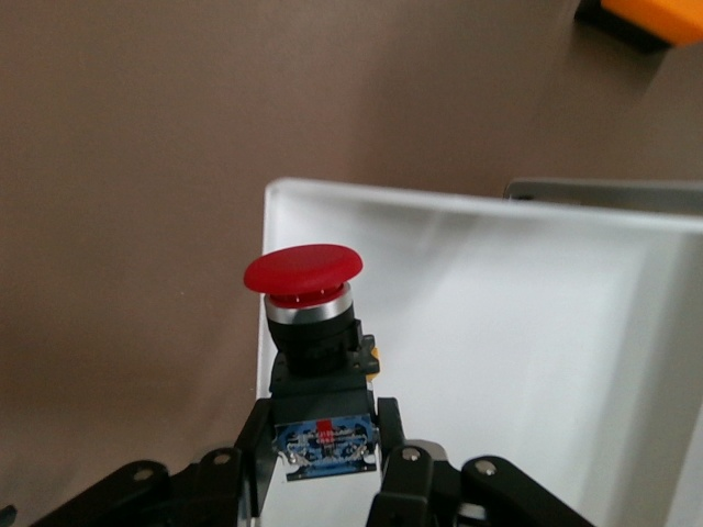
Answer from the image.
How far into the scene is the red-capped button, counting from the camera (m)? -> I'd say 0.131 m.
